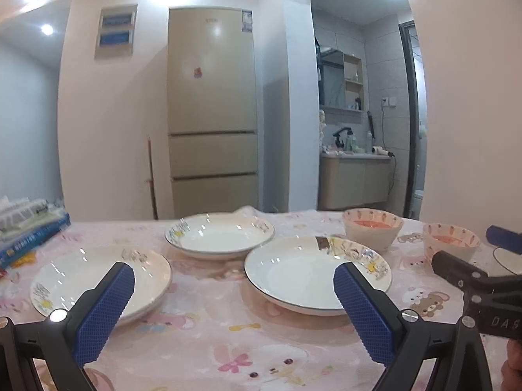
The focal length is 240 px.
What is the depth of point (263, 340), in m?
0.211
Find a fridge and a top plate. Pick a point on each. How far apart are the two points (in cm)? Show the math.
Fridge: at (211, 80), depth ≈ 126.0 cm
Top plate: at (211, 234), depth ≈ 49.8 cm
Difference in the image plane ≈ 73.4 cm
Depth difference = 126.0 - 49.8 = 76.2 cm
Total distance = sqrt(difference in the image plane^2 + depth difference^2) = sqrt(73.4^2 + 76.2^2) = 105.8 cm
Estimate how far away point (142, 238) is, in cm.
48.1
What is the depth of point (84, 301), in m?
0.068
